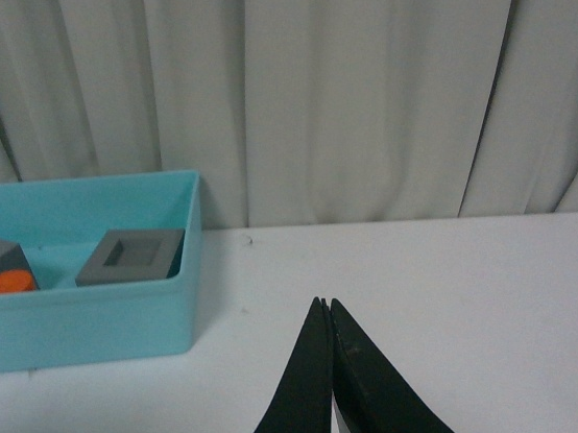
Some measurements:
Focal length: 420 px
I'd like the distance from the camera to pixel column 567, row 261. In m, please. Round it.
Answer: 0.55 m from the camera.
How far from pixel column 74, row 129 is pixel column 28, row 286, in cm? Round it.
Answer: About 23 cm apart.
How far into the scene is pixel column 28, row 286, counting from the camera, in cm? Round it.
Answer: I'd say 39 cm.
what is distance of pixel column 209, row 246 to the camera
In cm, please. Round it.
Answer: The depth is 58 cm.
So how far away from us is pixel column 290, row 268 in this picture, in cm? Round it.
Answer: 54 cm, roughly.
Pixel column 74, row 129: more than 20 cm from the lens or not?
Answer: Yes
